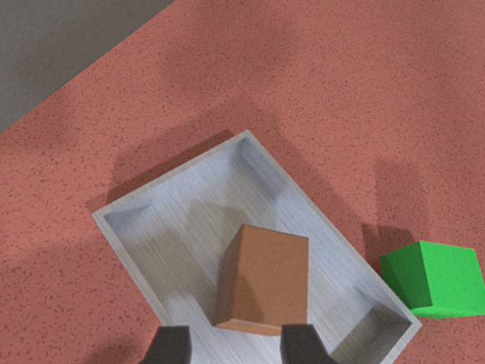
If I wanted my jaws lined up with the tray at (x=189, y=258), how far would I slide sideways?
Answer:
1.0 in to the left
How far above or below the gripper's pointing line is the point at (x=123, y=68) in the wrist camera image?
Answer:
2.2 in up
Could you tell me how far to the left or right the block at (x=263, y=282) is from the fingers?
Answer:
0.5 in to the right
